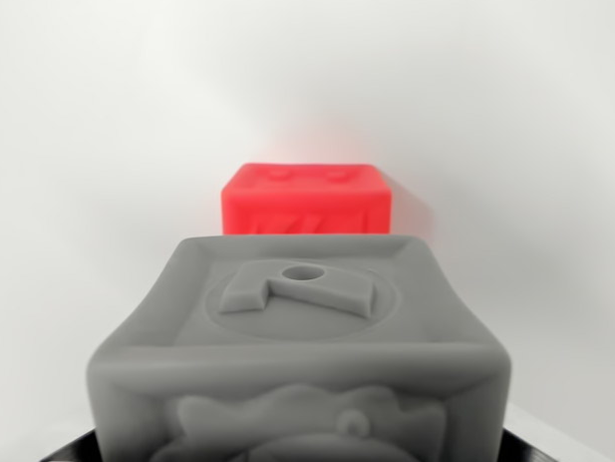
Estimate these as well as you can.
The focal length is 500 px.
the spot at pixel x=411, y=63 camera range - 0.197 m
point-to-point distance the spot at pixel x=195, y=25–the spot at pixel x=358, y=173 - 0.084 m
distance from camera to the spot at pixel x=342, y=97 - 0.200 m
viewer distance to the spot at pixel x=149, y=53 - 0.197 m
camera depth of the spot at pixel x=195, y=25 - 0.194 m
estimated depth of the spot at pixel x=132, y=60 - 0.198 m
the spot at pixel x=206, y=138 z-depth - 0.206 m
